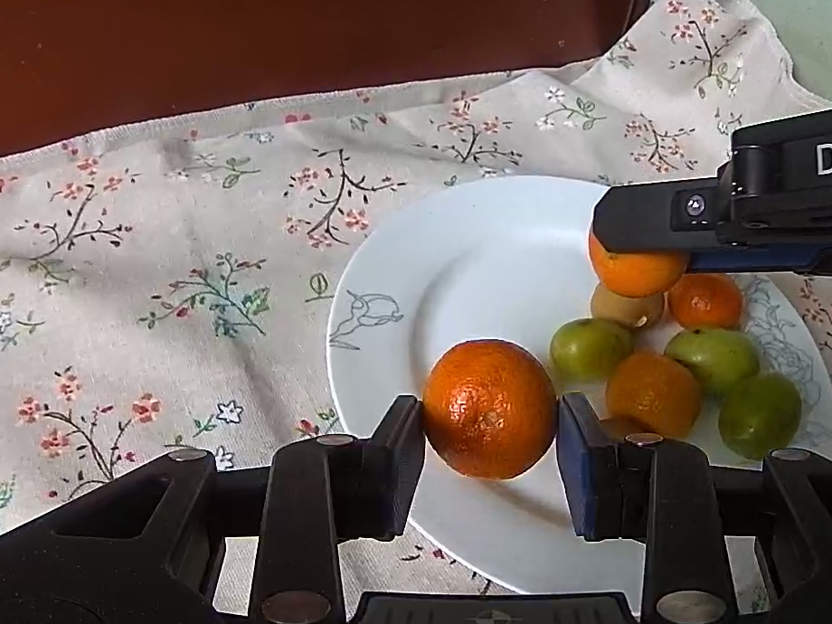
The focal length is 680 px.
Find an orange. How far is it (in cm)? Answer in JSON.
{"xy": [491, 417], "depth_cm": 13.9}
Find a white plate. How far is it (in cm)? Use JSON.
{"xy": [491, 258], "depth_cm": 28.5}
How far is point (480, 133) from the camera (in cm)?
36.3
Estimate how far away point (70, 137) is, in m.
0.27
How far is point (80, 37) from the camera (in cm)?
24.1
